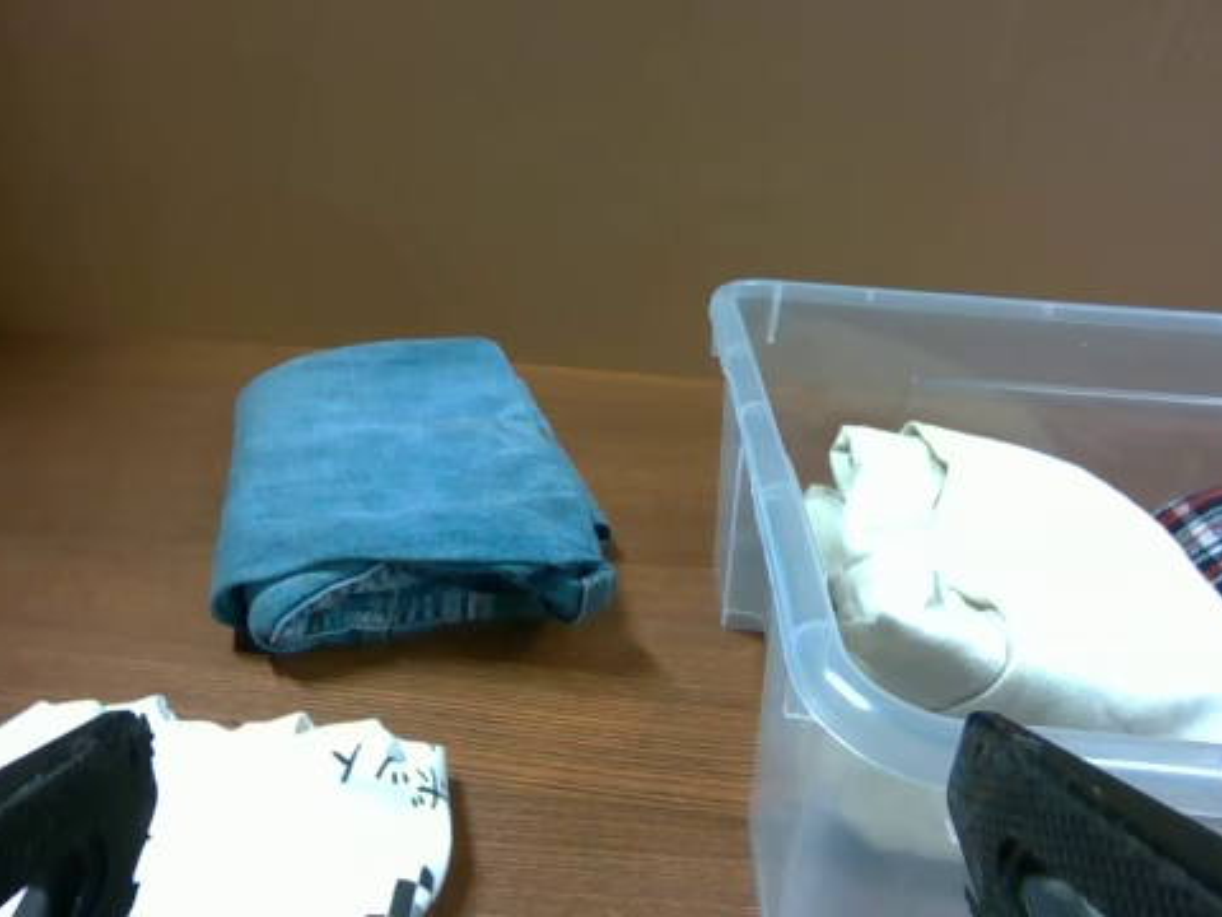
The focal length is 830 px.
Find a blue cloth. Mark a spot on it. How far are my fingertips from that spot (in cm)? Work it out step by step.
Where the fingertips would meet: at (552, 753), depth ≈ 9.5 cm
Blue cloth: at (413, 518), depth ≈ 35.4 cm
Forward = object depth - fingertip depth = 35.4 - 9.5 = 25.9 cm
Right of the fingertips ≈ -6.2 cm
Down from the fingertips ≈ -0.9 cm
Total distance = √(forward² + right² + down²) = √(25.9² + (-6.2)² + (-0.9)²) = 26.6 cm
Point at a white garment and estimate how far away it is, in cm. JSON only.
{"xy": [299, 826], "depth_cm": 24.3}
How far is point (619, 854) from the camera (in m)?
0.27
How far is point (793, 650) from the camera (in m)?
0.17
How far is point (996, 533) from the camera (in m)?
0.31
